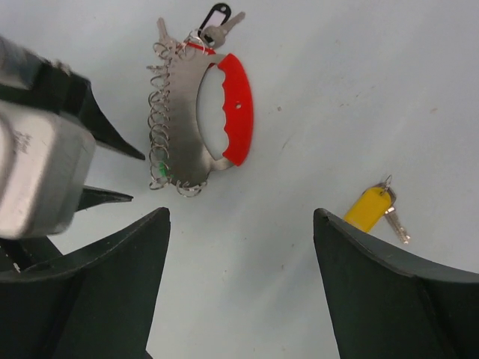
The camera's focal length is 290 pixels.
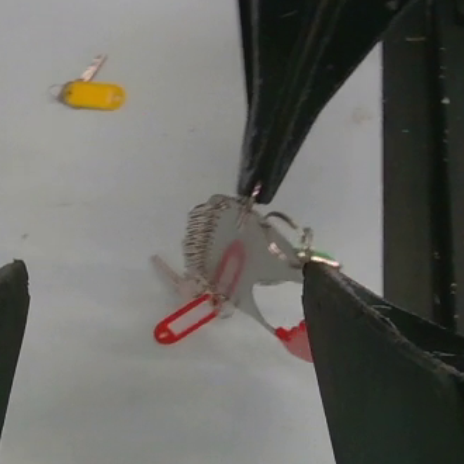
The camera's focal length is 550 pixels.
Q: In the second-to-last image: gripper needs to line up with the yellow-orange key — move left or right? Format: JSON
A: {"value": "right"}
